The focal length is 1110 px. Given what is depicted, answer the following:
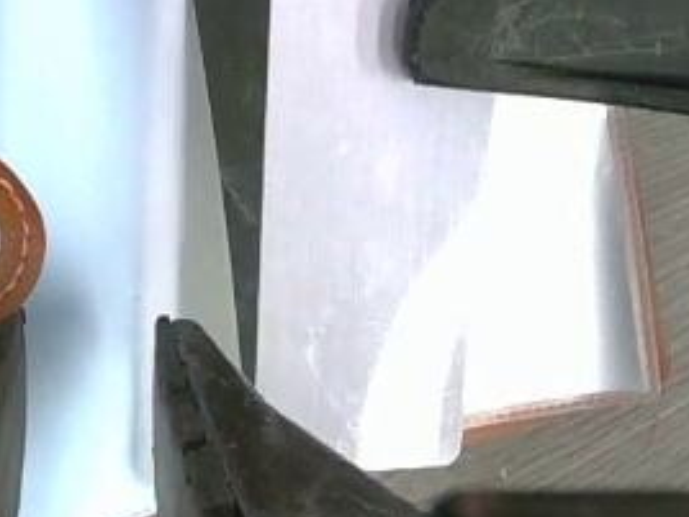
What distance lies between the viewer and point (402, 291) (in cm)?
18.3

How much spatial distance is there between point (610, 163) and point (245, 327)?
0.07m

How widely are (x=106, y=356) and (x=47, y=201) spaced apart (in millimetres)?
25

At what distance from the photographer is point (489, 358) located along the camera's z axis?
197 millimetres

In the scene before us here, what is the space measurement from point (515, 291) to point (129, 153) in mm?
74

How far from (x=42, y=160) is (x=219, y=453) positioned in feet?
0.20

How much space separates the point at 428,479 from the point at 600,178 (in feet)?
0.24

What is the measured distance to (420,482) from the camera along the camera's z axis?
233 millimetres

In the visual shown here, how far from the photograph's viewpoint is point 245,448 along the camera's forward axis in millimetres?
97

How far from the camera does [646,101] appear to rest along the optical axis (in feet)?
0.55

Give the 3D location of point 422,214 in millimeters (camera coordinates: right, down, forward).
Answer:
(11, -7, 181)

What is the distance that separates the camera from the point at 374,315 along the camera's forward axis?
7.16 inches

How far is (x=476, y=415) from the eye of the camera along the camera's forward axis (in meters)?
0.20

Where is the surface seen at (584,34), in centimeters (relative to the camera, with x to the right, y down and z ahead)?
(3.3, -3.2, 16.6)

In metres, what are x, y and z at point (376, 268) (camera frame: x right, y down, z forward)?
(0.004, 0.001, 0.179)

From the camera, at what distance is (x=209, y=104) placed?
158 millimetres

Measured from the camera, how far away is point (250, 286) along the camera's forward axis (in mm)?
168
